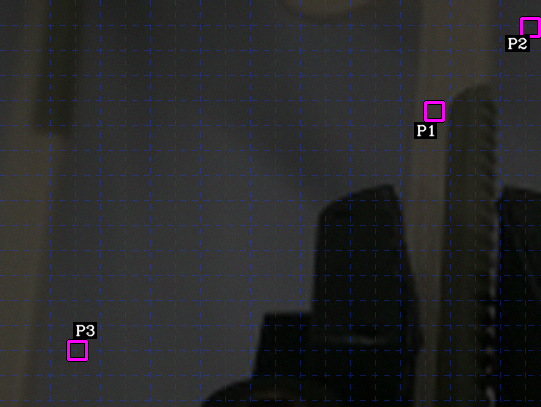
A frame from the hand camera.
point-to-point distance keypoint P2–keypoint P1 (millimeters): 94
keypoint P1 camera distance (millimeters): 104
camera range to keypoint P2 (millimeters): 187
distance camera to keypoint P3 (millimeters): 165
